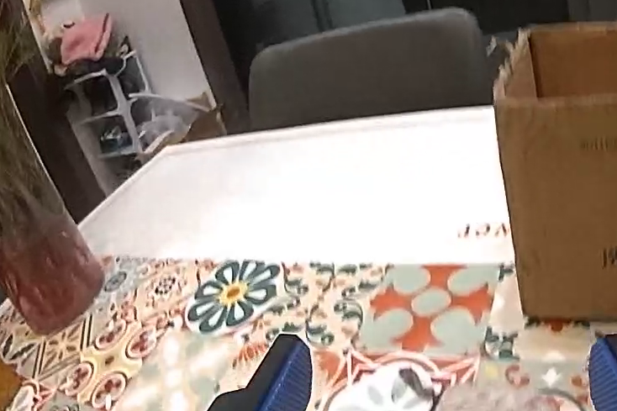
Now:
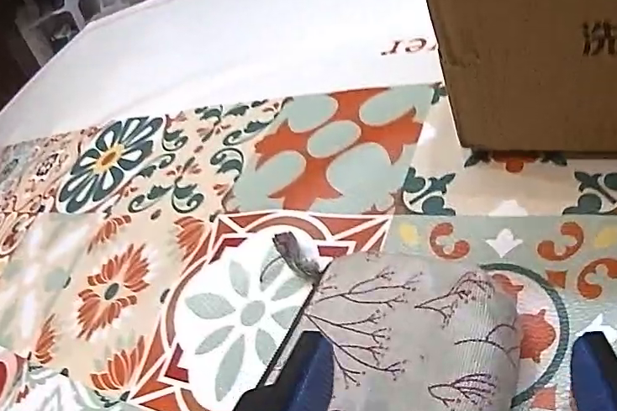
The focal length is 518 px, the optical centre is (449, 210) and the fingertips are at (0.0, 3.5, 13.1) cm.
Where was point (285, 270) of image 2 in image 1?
[408, 391]
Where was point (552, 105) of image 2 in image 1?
[583, 292]
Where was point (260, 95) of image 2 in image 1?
[364, 259]
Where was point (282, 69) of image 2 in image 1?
[378, 238]
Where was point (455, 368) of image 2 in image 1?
out of view
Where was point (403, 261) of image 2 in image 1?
[491, 388]
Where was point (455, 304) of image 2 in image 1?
out of view
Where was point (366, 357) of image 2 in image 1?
out of view
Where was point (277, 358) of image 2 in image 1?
out of view
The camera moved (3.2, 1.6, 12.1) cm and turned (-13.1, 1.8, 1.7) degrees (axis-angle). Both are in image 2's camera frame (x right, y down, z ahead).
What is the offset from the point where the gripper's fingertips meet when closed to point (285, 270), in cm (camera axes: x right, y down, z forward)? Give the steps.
In image 1: (408, 391)
Lens distortion: small
Without the rotation = (408, 391) rotated by (13.1, -1.8, -1.7) degrees = (397, 268)
Shift in x = 397 - 285 = 112 px
Pixels from centre = 397 - 449 = -52 px
Depth = (focal length × move right - pixels from centre × move ahead) / shift = (518 × 3.2 - (-52) × 12.1) / 112 = (1657.6 - (-629.2)) / 112 = 2286.8 / 112 = 20.4 cm
Right of the camera ≈ -6.7 cm
Down from the camera ≈ 2.4 cm
From the fingertips = (right, down, depth) - fingertips = (-6.7, 2.4, 20.4) - (0.0, 3.5, 13.1) = (-6.7, -1.1, 7.3) cm
If I closed now, would that point be between the fingertips? no
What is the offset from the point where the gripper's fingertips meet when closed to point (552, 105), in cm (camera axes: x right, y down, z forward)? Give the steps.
In image 1: (583, 292)
Lens distortion: too large to triangulate
Depth ≈ 18.3 cm
Right of the camera = (x - centre x) × depth / focal length = (552 - 449) × 18.3 / 518 = 3.6 cm
Down from the camera = (y - centre y) × depth / focal length = (105 - 210) × 18.3 / 518 = -3.7 cm
From the fingertips = (right, down, depth) - fingertips = (3.6, -3.7, 18.3) - (0.0, 3.5, 13.1) = (3.6, -7.2, 5.2) cm
If I closed now, would that point be between the fingertips? no
